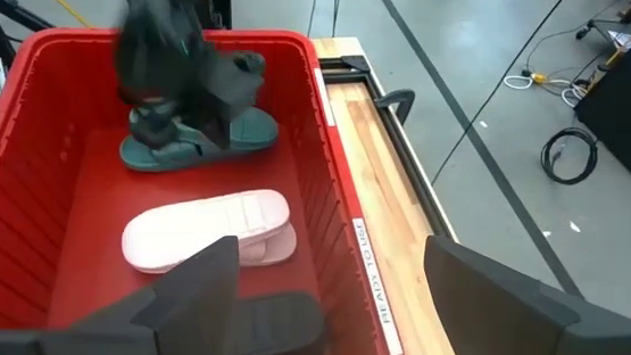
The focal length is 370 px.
Which is the more faraway one, the point at (375, 107) or the point at (575, 17)?
the point at (575, 17)
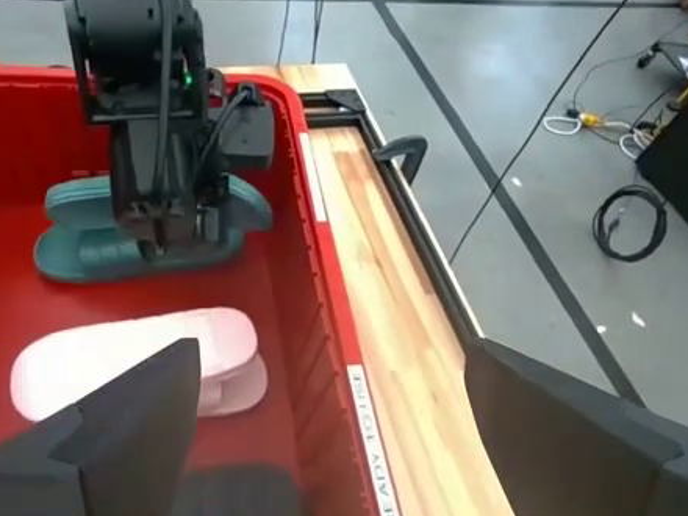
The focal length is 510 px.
Which is the more faraway one, the point at (615, 27) or the point at (551, 158)?
the point at (615, 27)
